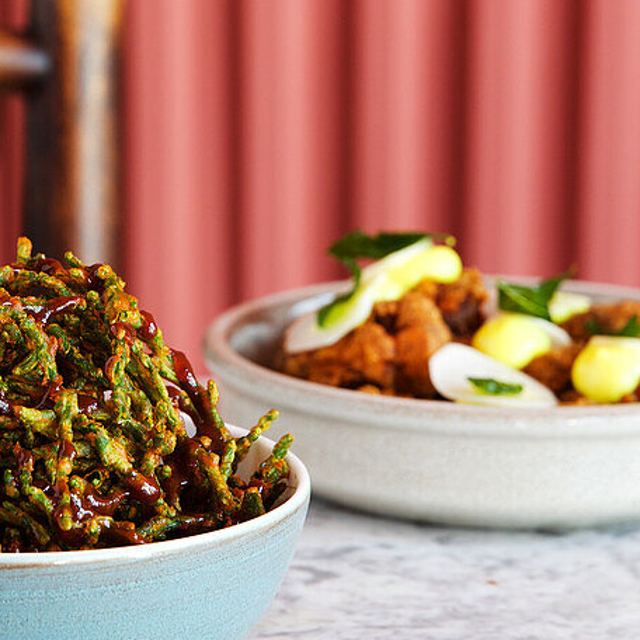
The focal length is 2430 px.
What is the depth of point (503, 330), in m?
0.84
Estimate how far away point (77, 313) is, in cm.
65.6
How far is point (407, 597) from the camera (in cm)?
75.4
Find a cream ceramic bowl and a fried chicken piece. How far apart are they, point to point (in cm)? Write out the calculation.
Cream ceramic bowl: at (504, 440), depth ≈ 78.5 cm
Fried chicken piece: at (347, 361), depth ≈ 84.6 cm
Offset in the image plane ≈ 4.9 cm
Depth offset = 84.6 - 78.5 = 6.1 cm
Total distance = sqrt(offset in the image plane^2 + depth offset^2) = sqrt(4.9^2 + 6.1^2) = 7.8 cm
